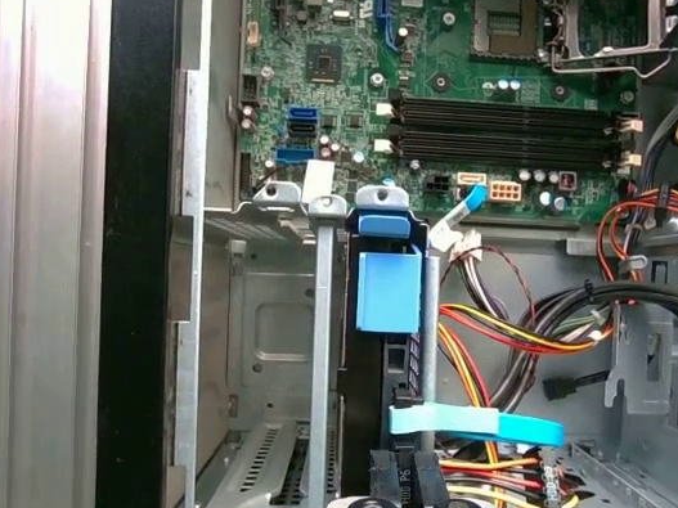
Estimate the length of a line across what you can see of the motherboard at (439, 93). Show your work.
True size ≈ 24.3 cm
Opposite edges: (241, 93), (634, 93)
Apparent size = 634 - 241 = 393 px
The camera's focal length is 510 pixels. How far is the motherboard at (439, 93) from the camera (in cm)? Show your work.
Distance = focal length × true size / apparent size = 510 × 24.3 / 393 = 31.5 cm
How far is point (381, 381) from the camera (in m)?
0.174
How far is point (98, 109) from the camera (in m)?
0.316
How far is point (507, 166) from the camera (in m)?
0.312
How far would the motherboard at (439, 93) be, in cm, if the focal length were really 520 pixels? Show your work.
Distance = focal length × true size / apparent size = 520 × 24.3 / 393 = 32.2 cm
